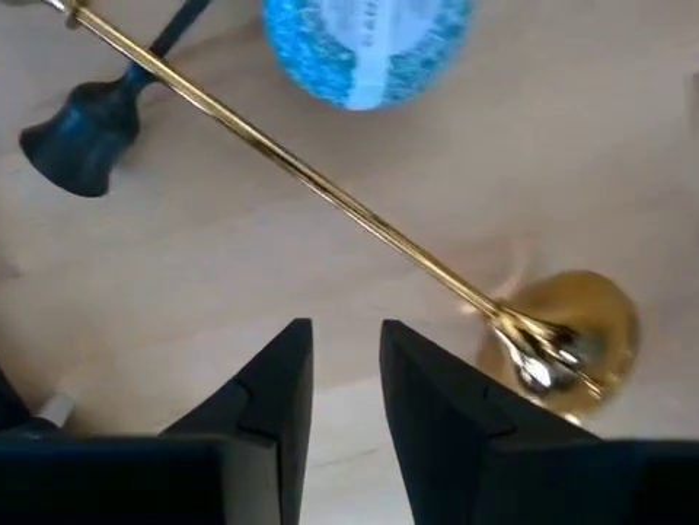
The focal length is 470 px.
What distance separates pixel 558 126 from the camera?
0.606ft

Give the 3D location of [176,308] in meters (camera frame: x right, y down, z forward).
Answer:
(-0.073, 0.019, 0.194)

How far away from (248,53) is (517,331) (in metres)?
0.150

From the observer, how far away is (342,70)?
0.128 m

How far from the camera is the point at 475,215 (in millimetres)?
195

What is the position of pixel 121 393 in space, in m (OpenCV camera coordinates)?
(-0.103, 0.059, 0.206)

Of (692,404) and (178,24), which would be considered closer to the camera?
(178,24)

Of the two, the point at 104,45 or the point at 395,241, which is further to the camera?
the point at 395,241

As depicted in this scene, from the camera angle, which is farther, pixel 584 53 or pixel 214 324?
pixel 214 324

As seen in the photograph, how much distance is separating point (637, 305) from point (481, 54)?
0.133 meters

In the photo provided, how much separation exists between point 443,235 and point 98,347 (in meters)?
0.154

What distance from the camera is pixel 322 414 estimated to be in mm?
225

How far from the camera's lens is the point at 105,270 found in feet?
0.600

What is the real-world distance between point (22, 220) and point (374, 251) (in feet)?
0.455

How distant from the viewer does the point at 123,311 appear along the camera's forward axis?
19.1cm

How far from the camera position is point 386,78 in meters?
0.130

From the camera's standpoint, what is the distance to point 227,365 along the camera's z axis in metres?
0.207

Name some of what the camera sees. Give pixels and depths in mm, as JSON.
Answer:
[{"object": "blue cup", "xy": [369, 43], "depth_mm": 125}]
